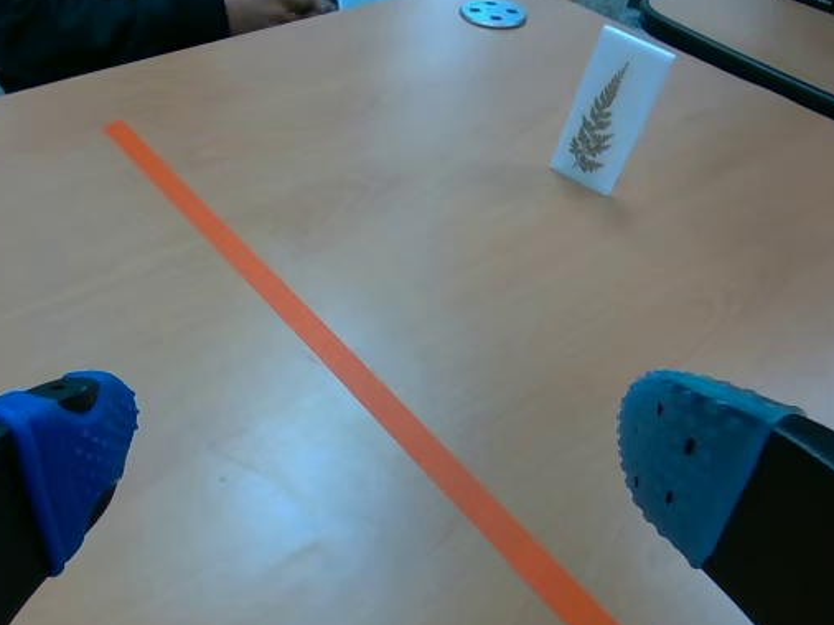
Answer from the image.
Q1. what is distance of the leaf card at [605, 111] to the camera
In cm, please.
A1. ~48.7 cm

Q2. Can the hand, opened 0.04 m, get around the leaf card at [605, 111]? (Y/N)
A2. N

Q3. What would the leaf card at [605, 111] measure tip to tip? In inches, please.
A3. ~4.5 in

